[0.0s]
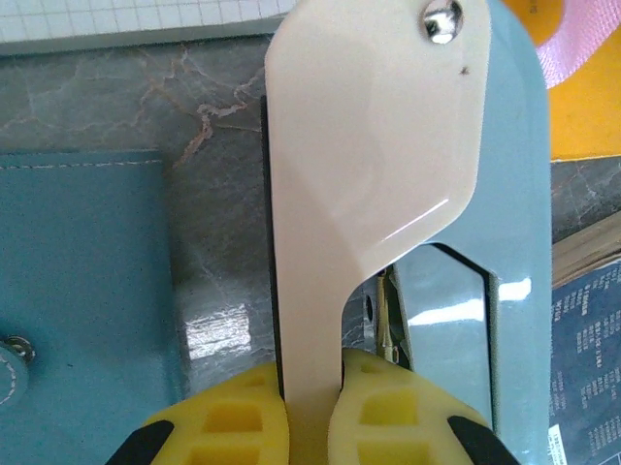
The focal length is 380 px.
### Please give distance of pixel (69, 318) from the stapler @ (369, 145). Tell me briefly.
Going straight from pixel (69, 318) to the stapler @ (369, 145) covers 9.6 centimetres.

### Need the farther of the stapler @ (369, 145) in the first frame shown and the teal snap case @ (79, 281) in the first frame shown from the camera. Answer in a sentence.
Between the stapler @ (369, 145) in the first frame shown and the teal snap case @ (79, 281) in the first frame shown, the one lying at greater depth is the teal snap case.

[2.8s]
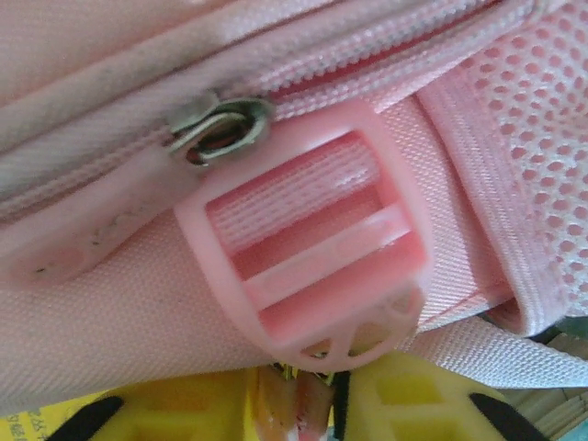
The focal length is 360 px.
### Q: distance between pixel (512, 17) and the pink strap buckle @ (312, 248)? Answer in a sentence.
The distance of pixel (512, 17) from the pink strap buckle @ (312, 248) is about 5.4 centimetres.

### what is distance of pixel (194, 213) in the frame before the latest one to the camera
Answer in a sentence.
The scene depth at pixel (194, 213) in the frame before the latest one is 12.1 centimetres.

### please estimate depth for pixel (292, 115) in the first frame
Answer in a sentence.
The camera's distance to pixel (292, 115) in the first frame comes out to 6.2 centimetres.

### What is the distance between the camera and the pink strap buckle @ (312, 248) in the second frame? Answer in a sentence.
The photo places the pink strap buckle @ (312, 248) in the second frame at a depth of 6.2 centimetres.

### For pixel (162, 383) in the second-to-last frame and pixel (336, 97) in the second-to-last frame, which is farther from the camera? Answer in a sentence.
For pixel (162, 383) in the second-to-last frame versus pixel (336, 97) in the second-to-last frame, the deeper object is pixel (162, 383) in the second-to-last frame.

